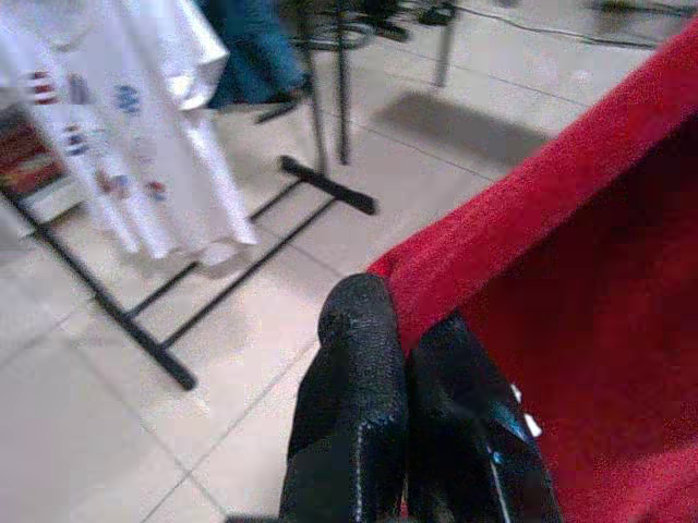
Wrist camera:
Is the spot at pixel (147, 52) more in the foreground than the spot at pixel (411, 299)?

no

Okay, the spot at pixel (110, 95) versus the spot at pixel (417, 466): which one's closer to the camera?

the spot at pixel (417, 466)

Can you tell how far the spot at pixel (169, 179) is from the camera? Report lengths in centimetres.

81 centimeters

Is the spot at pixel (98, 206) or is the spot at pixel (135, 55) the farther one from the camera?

the spot at pixel (98, 206)

